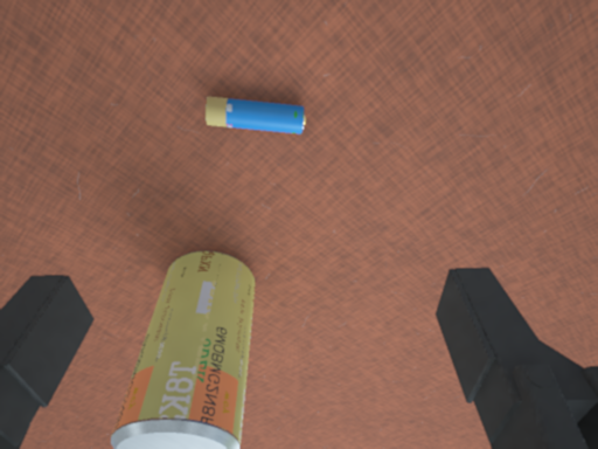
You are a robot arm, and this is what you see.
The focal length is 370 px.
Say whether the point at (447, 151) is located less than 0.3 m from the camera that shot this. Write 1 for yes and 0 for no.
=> 1
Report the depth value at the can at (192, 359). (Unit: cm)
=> 19.7 cm
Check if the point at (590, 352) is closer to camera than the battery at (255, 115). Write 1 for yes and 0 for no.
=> 0
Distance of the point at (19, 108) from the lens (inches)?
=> 7.7 in
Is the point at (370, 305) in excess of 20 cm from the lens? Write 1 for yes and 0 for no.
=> 1
